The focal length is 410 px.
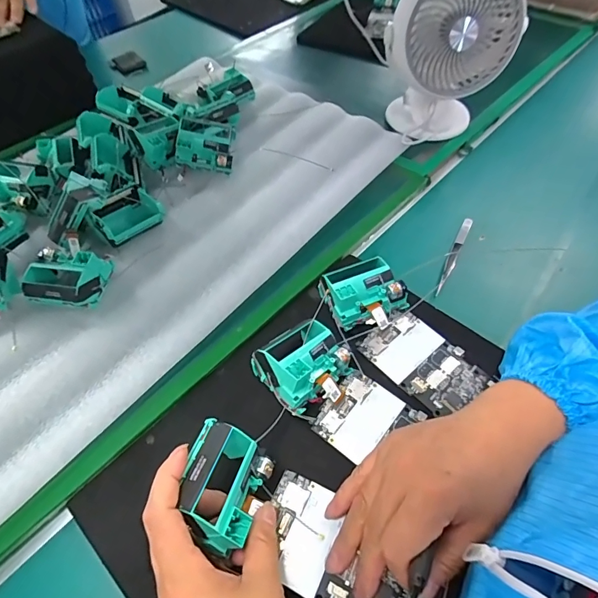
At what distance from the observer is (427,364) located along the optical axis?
36.9cm

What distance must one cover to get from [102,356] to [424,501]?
29.5cm

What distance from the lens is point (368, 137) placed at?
0.57 metres

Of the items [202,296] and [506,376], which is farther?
[202,296]

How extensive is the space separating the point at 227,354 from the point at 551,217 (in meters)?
0.84

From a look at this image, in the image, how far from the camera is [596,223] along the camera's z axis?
898 millimetres

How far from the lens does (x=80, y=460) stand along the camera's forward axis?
1.065ft

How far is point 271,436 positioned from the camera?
326mm

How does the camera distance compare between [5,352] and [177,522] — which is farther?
[5,352]

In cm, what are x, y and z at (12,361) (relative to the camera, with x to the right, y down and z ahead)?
(-26.3, 5.7, 37.7)

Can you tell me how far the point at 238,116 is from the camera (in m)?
0.56

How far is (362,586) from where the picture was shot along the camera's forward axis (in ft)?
0.85

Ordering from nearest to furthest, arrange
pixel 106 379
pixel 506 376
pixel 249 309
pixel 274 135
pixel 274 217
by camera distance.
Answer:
pixel 506 376 → pixel 106 379 → pixel 249 309 → pixel 274 217 → pixel 274 135

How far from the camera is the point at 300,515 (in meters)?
0.30

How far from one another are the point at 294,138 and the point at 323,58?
29.1cm

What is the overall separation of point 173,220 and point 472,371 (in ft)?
1.16

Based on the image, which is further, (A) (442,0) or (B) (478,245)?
(B) (478,245)

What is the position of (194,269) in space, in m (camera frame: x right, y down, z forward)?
(-0.110, -0.031, 0.433)

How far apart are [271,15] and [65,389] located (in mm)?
896

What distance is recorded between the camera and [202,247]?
1.478 feet

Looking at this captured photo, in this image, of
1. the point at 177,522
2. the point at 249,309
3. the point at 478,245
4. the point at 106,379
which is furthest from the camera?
the point at 478,245

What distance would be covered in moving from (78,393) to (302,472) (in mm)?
205

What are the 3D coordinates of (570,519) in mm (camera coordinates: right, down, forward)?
(144, 117, 218)
